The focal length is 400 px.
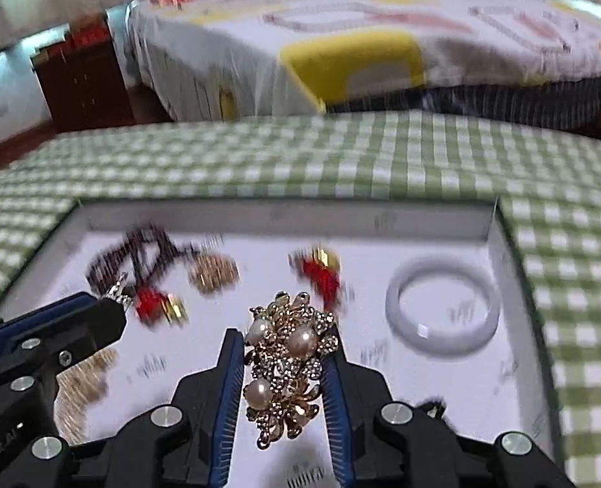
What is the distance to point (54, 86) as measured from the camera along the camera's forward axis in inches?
65.61

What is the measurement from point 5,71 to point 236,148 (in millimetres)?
2324

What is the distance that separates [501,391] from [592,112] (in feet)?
3.547

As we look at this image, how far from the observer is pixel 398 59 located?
0.506 m

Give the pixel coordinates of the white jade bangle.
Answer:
[442, 312]

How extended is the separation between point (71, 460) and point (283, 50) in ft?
1.637

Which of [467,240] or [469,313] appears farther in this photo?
[467,240]

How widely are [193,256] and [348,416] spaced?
21.7 cm

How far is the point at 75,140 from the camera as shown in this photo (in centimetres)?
55.6

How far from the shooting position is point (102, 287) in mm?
256

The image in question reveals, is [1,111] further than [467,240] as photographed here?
Yes

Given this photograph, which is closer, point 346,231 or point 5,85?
point 346,231

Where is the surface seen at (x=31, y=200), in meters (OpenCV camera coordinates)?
(-0.310, -0.051, 0.384)

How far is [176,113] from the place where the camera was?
3.972 feet

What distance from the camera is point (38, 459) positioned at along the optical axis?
0.055 meters

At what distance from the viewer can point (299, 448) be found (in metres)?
0.169

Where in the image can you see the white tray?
(497, 244)

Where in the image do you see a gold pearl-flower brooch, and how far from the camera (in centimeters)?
(286,361), 12.0 centimeters

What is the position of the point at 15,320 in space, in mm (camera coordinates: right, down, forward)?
(-106, 29, 120)

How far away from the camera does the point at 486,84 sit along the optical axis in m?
0.600
